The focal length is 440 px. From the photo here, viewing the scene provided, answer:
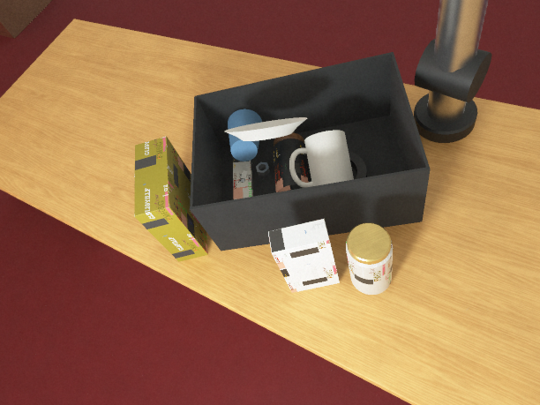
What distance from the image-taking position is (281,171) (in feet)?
2.789

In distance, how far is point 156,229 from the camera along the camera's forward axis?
2.501ft

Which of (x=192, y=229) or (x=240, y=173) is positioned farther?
(x=240, y=173)

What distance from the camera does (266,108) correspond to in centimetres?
90.3

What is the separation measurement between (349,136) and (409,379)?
0.481m

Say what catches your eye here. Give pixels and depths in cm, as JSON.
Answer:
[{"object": "plate", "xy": [266, 131], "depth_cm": 73.1}, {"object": "cup", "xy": [237, 145], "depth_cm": 83.2}, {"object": "mug", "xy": [325, 159], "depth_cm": 78.4}, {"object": "box", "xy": [167, 199], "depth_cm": 71.8}]

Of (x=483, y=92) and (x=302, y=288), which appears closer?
(x=302, y=288)

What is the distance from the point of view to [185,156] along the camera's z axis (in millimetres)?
1016

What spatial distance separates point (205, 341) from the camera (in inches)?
64.75

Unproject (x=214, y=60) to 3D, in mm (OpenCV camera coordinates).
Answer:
(-147, -377, 1163)

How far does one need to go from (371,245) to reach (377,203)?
11.6cm

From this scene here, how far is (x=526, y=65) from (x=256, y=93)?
5.297 feet

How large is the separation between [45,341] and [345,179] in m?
1.579

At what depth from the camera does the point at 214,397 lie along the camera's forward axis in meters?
1.538

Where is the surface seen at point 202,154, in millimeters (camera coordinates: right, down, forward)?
(-129, -91, 837)

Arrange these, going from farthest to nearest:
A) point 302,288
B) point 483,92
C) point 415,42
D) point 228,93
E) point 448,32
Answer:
point 415,42
point 483,92
point 228,93
point 302,288
point 448,32

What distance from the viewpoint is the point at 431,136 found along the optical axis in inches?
34.58

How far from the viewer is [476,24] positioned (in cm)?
67.7
